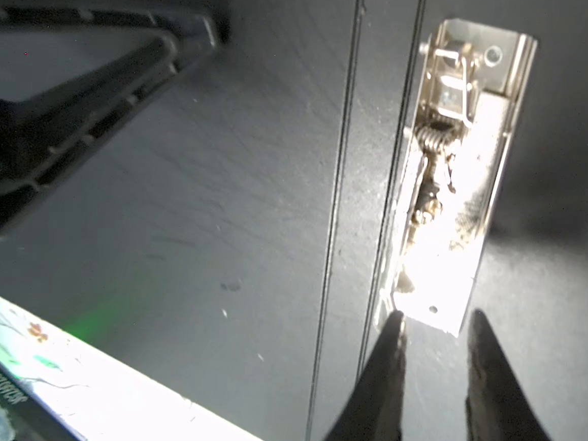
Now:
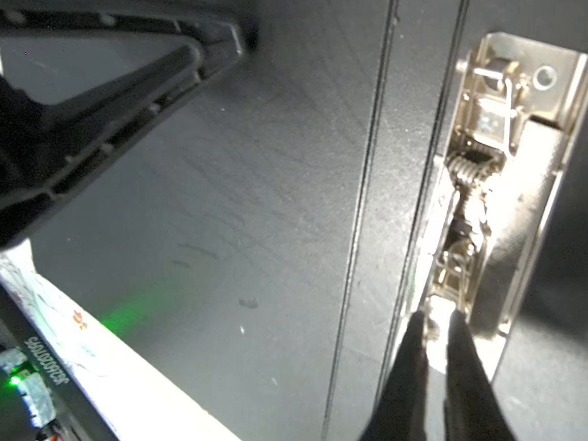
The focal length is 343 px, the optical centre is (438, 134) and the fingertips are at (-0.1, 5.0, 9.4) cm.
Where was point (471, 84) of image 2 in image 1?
[432, 64]
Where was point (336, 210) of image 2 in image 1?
[315, 187]
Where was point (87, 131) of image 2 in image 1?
[66, 124]
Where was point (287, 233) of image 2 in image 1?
[267, 214]
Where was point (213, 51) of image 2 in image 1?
[187, 43]
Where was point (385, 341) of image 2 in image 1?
[366, 301]
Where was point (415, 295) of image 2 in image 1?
[393, 254]
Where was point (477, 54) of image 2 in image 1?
[436, 37]
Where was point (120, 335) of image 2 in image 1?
[87, 339]
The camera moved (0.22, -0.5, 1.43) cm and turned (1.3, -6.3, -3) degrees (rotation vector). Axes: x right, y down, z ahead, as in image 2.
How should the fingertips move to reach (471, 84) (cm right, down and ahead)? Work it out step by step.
In image 1: (432, 64)
Lens distortion: small, but non-square pixels can throw off triangulation
Estimated depth ≈ 8.9 cm
Right of the camera = (x − centre x) × depth ÷ focal length = (471 − 438) × 8.9 ÷ 343 = 0.9 cm
Down from the camera = (y − centre y) × depth ÷ focal length = (84 − 134) × 8.9 ÷ 343 = -1.3 cm
Offset = (right, down, depth) − fingertips = (0.9, -1.3, 8.9) − (-0.1, 5.0, 9.4) = (1.0, -6.3, -0.5) cm
If I closed now, would that point be between the fingertips? no
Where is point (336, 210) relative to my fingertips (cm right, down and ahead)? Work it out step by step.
In image 1: (315, 187)
Lens distortion: small
Without the rotation = (315, 187) rotated by (-1.3, 6.3, 3) degrees = (353, 188)
Disparity in y = 188 − 210 = -22 px
Pixels from centre = 188 − 134 = 54 px
Depth = (focal length × move down − pixels from centre × move ahead) ÷ disparity = (343 × (-0.5) − 54 × 1.43) ÷ (-22) = (-171.5 − 77.22) ÷ (-22) = -248.72 ÷ (-22) = 11.3 cm
Right of the camera ≈ -3.3 cm
Down from the camera ≈ 2.3 cm
Offset = (right, down, depth) − fingertips = (-3.3, 2.3, 11.3) − (-0.1, 5.0, 9.4) = (-3.2, -2.7, 1.9) cm
If I closed now, would that point be between the fingertips? no
